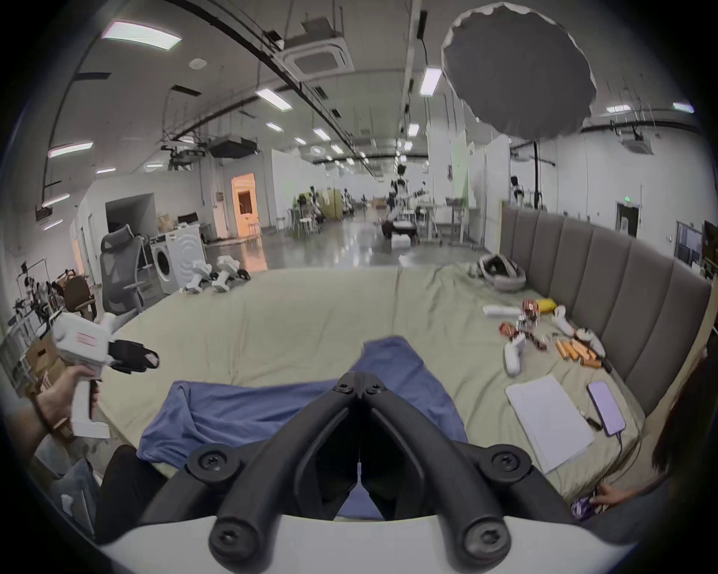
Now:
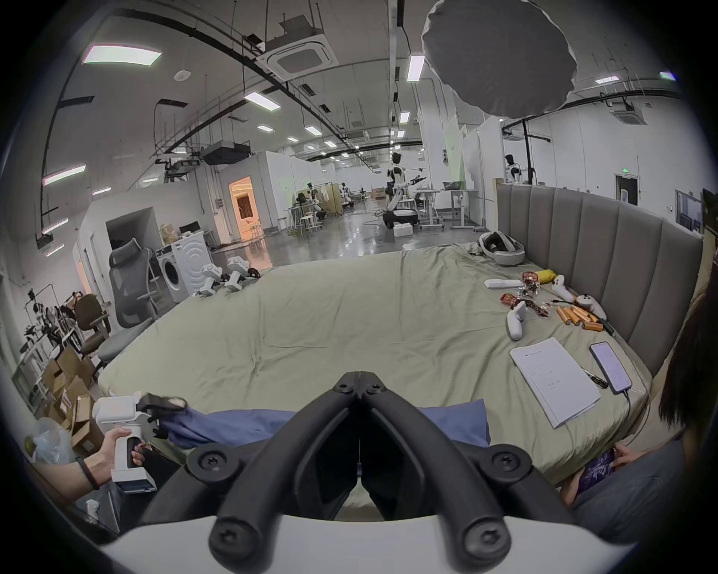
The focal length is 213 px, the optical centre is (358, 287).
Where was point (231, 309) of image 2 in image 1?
[215, 311]
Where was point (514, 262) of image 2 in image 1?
[514, 288]
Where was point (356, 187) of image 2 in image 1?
[358, 194]
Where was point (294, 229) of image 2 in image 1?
[291, 230]
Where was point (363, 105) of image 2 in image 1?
[373, 113]
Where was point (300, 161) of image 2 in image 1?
[305, 163]
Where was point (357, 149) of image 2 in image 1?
[363, 157]
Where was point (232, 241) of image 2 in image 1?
[228, 236]
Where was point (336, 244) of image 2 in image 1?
[332, 249]
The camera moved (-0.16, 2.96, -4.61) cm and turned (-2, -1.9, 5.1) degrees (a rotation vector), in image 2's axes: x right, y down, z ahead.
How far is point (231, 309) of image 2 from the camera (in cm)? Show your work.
Same point in image 1: (215, 311)
Lens distortion: too large to triangulate
Depth ≈ 84.6 cm
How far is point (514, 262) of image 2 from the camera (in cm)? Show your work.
Same point in image 1: (514, 288)
Lens distortion: too large to triangulate
Depth ≈ 76.7 cm
